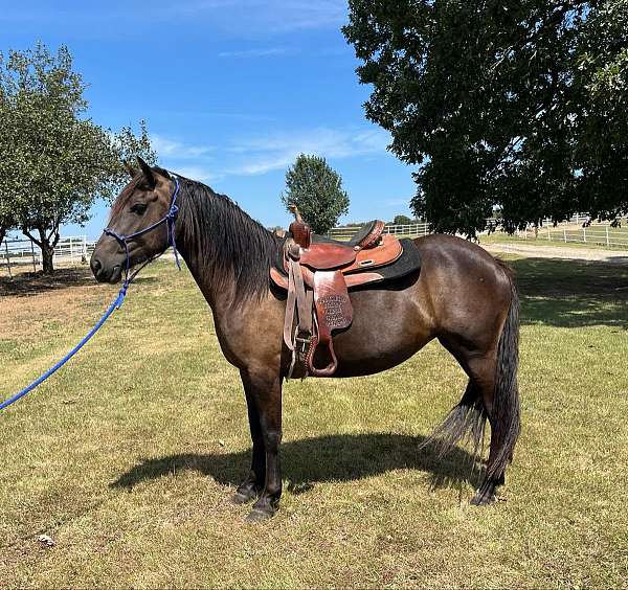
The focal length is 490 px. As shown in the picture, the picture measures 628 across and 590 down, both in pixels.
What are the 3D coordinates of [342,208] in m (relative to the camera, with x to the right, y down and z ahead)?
(2.98, -8.94, 50.94)

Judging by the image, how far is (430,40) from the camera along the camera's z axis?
1205cm

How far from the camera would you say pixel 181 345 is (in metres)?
8.38

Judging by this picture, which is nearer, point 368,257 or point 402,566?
point 402,566

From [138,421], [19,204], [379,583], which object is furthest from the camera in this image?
[19,204]

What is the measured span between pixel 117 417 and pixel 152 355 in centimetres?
268

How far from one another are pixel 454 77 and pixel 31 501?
11.7 m

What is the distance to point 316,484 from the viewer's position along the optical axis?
11.9ft

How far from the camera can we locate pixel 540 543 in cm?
284

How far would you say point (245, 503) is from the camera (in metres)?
3.43

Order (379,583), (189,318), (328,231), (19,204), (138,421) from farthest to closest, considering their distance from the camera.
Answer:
(328,231)
(19,204)
(189,318)
(138,421)
(379,583)

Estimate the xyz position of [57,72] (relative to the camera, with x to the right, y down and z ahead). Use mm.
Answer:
(-10606, -9180, 20312)

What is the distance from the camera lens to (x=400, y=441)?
4.40m

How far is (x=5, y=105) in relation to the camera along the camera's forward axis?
15602 mm

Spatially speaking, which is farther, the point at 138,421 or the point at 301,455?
the point at 138,421

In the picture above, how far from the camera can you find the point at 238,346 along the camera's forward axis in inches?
123

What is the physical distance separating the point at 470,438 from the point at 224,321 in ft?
7.21

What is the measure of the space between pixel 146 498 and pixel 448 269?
8.78ft

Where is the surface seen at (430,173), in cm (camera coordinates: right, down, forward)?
(317, -331, 1336)

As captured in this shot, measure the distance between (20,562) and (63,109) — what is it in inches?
810

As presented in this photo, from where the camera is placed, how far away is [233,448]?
4.37 meters

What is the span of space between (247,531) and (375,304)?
1642mm

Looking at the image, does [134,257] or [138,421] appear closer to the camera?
[134,257]
